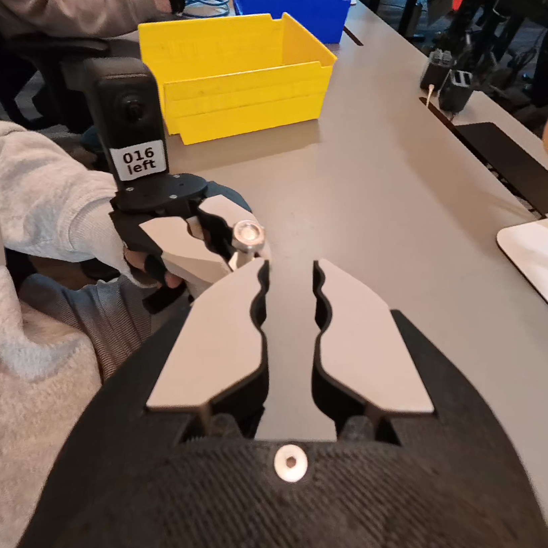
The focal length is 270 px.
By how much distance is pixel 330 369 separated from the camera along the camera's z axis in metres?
0.073

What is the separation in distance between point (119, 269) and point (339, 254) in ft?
0.841

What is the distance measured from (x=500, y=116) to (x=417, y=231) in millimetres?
433

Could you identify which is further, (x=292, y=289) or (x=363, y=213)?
(x=363, y=213)

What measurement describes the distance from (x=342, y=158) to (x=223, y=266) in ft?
1.302

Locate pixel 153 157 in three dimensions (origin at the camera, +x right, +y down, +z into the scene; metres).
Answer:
(-0.099, -0.097, 0.234)

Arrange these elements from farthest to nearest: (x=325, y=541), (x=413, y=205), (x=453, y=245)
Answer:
(x=413, y=205), (x=453, y=245), (x=325, y=541)

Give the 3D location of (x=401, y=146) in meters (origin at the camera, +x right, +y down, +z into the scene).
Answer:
(0.243, -0.239, 0.492)

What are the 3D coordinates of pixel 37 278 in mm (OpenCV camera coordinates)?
(-318, 7, 391)

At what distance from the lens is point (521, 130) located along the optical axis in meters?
0.529

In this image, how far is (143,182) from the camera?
239 millimetres

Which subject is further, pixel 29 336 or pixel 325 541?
pixel 29 336

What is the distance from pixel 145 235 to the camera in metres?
0.188

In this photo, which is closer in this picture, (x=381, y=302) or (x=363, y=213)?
(x=381, y=302)

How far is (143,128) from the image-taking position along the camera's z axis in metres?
0.210

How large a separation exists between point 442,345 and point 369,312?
267 mm

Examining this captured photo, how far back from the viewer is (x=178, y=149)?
1.553 ft

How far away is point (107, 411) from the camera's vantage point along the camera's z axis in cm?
6.5

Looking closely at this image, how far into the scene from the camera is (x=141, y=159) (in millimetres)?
228

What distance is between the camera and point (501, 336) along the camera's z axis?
298mm

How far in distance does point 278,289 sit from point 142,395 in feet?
0.877

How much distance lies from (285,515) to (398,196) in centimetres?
45.9

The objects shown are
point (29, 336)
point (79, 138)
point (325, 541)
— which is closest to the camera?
point (325, 541)
